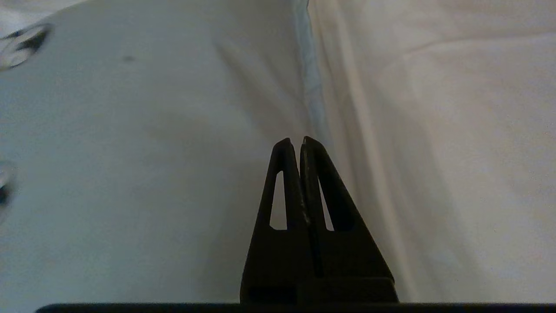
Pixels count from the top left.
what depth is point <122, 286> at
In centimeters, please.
12.1 centimeters
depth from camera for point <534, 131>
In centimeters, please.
21.7 centimeters
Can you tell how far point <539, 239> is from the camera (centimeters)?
18.5 centimeters
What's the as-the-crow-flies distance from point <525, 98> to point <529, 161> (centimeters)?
5.8 centimeters
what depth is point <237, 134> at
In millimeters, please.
169 millimeters
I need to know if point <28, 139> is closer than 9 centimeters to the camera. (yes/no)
no
